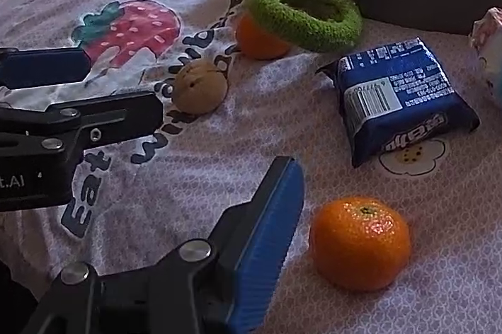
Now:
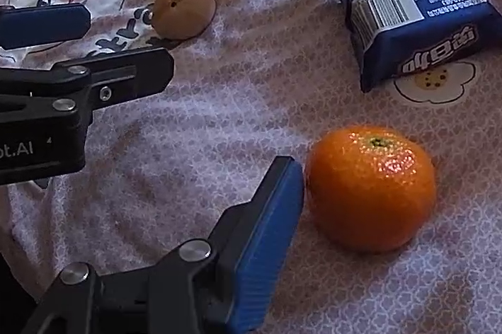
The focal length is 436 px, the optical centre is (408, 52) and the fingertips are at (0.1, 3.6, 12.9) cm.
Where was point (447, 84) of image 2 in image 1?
[421, 159]
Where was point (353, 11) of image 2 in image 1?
[345, 100]
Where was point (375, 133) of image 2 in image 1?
[363, 202]
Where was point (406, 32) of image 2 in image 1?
[388, 119]
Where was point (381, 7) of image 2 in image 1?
[368, 98]
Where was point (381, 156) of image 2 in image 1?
[367, 221]
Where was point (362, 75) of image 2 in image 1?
[353, 153]
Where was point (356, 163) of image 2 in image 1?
[349, 227]
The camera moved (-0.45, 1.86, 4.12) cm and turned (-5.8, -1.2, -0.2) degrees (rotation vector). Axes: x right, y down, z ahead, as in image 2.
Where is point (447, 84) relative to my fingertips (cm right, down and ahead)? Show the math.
Same point in image 1: (421, 159)
Lens distortion: too large to triangulate
Estimated depth ≈ 17.3 cm
Right of the camera = (x - centre x) × depth / focal length = (447 - 408) × 17.3 / 436 = 1.5 cm
Down from the camera = (y - centre y) × depth / focal length = (84 - 52) × 17.3 / 436 = 1.3 cm
From the fingertips = (right, down, depth) - fingertips = (1.5, 1.3, 17.3) - (0.1, 3.6, 12.9) = (1.4, -2.3, 4.4) cm
Between the fingers? no
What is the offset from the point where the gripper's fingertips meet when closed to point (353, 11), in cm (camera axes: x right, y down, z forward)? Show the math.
Same point in image 1: (345, 100)
Lens distortion: small
Without the rotation = (345, 100) rotated by (5.8, 1.2, 0.2) degrees = (355, 55)
Parallax in y = 55 - 11 = 44 px
Pixels from centre = 55 - 52 = 3 px
Depth = (focal length × move down - pixels from centre × move ahead) / parallax = (436 × 1.86 - 3 × 4.12) / 44 = (810.96 - 12.36) / 44 = 798.6 / 44 = 18.2 cm
Right of the camera = (x - centre x) × depth / focal length = (353 - 408) × 18.2 / 436 = -2.3 cm
Down from the camera = (y - centre y) × depth / focal length = (11 - 52) × 18.2 / 436 = -1.7 cm
From the fingertips = (right, down, depth) - fingertips = (-2.3, -1.7, 18.2) - (0.1, 3.6, 12.9) = (-2.4, -5.3, 5.3) cm
Between the fingers? no
